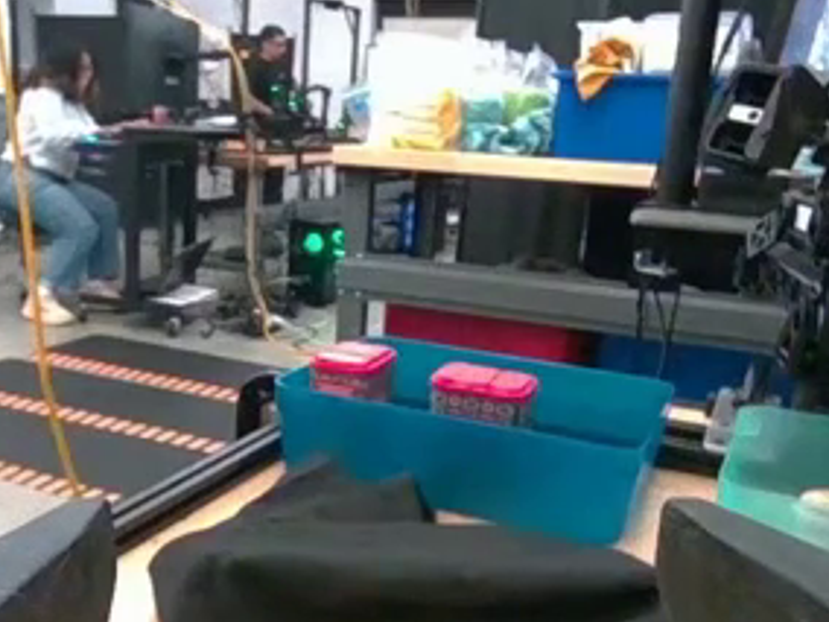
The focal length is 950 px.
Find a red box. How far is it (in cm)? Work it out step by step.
Position in the image: (354, 366)
Opposite edges: (313, 364), (388, 374)
Apparent size = sqrt((388 - 313)^2 + (374 - 364)^2) = 76 px
Real size ≈ 5.6 cm
Depth = focal length * real size / apparent size = 950 * 5.6 / 76 = 70.0 cm
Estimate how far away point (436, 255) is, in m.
2.79
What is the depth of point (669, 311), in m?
2.02
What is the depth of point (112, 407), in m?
3.50
